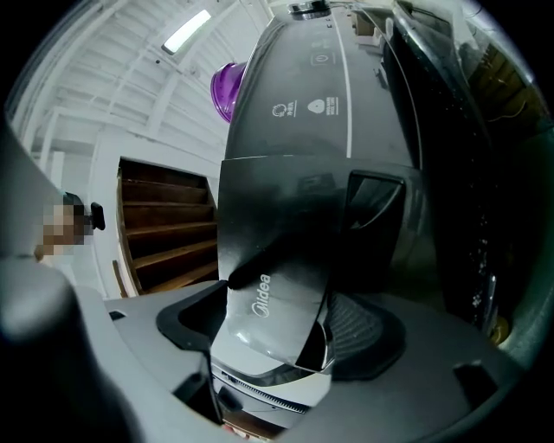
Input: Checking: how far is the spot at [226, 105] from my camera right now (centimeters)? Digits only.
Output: 22.3
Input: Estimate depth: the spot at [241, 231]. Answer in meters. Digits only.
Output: 0.084
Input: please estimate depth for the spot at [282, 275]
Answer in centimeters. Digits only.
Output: 7.6
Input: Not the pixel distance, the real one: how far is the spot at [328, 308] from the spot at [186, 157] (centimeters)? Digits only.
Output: 194.2
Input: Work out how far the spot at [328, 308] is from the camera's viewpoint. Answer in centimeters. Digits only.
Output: 7.1
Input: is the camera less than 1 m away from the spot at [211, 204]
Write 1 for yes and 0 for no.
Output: 0
